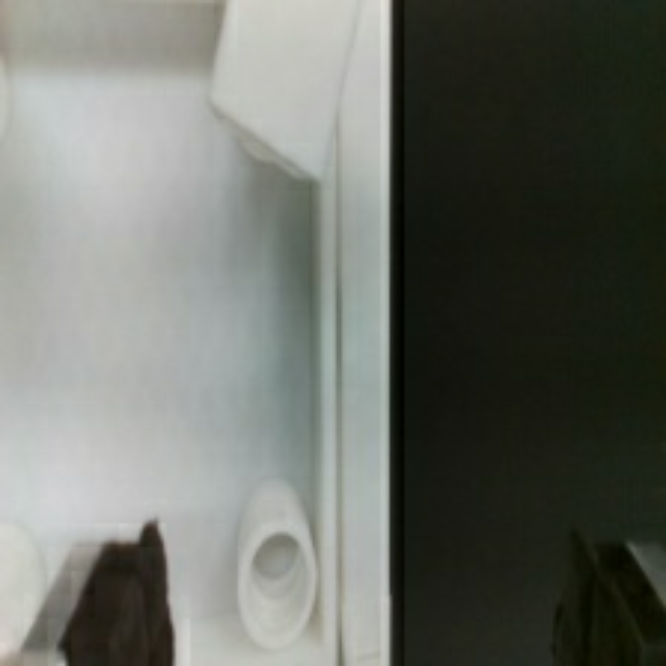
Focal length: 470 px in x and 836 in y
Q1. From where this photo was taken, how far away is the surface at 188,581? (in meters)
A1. 0.218 meters

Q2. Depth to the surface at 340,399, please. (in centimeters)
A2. 19.7 centimeters

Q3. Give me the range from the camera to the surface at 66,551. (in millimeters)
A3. 205 millimeters

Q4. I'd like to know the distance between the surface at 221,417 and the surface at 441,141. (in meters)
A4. 0.126 meters

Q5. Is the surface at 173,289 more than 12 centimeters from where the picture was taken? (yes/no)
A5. yes

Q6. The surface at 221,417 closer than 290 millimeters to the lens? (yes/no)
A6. yes

